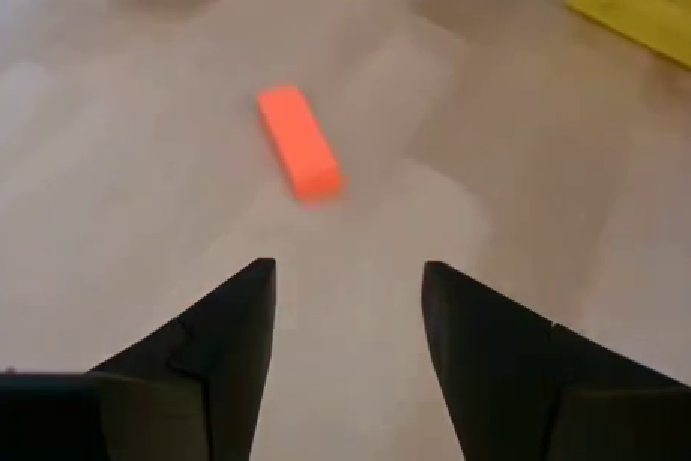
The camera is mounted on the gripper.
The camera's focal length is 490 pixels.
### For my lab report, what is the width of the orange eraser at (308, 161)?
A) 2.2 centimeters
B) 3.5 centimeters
A

